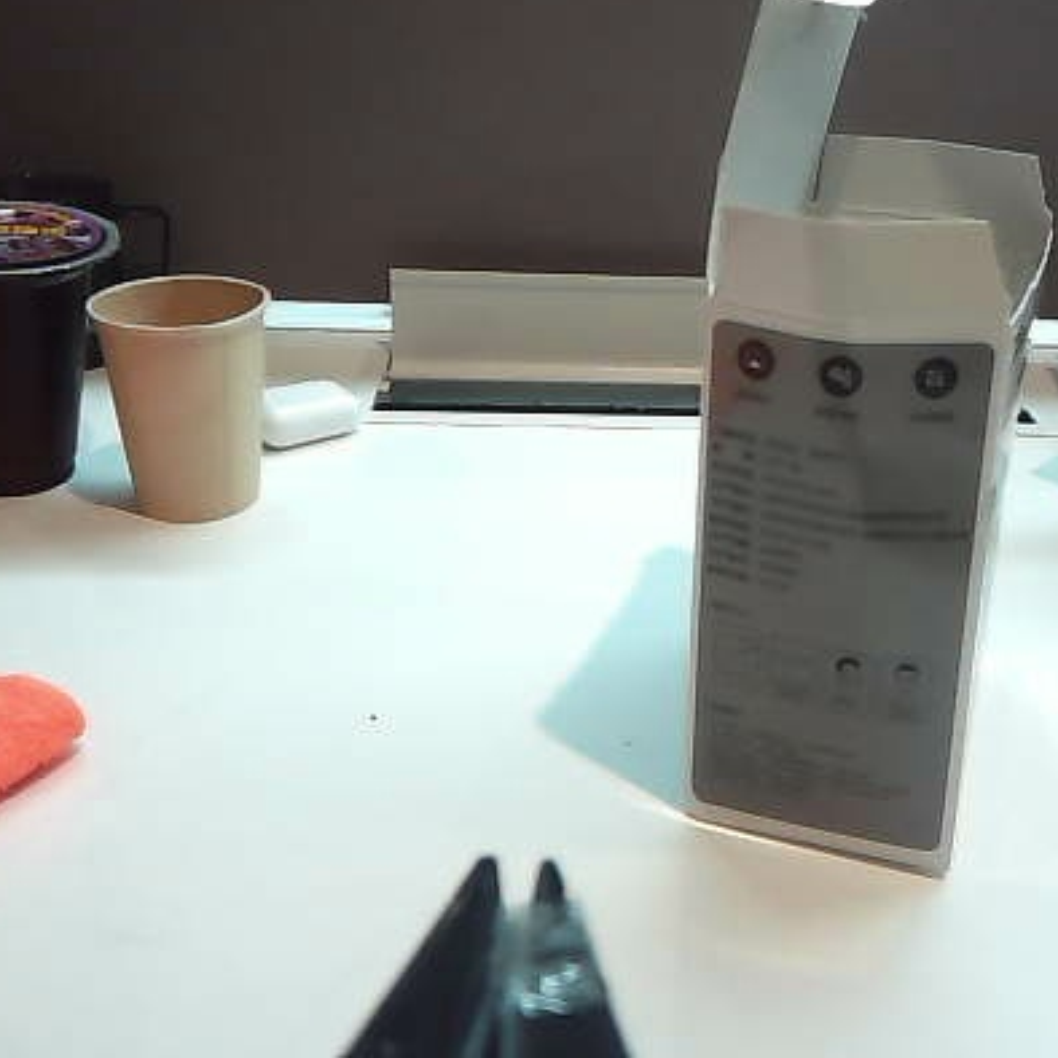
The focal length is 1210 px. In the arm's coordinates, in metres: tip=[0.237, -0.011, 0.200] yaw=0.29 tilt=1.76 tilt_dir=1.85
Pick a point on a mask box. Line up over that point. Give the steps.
Mask box: at (857, 524)
Where the gripper would land: below the picture
Gap right in the picture ≈ 0.068 m
Gap up in the picture ≈ 0.215 m
Picture right, in the arm's axes = (cos(yaw), sin(yaw)) = (cos(0.29), sin(0.29)) = (0.958, 0.286)
Picture up, in the arm's axes = (-sin(yaw), cos(yaw)) = (-0.286, 0.958)
Move = gap right × picture right + gap up × picture up = 0.068 × (0.958, 0.286) + 0.215 × (-0.286, 0.958) = (0.004, 0.225) m
Target = tip + move = (0.237, -0.011) + (0.004, 0.225) = (0.241, 0.214) m
Length of the move = √(0.004² + 0.225²) = 0.225 m
Lined up before the move (within 0.02 m)? 0.225 ≥ 0.02, so no
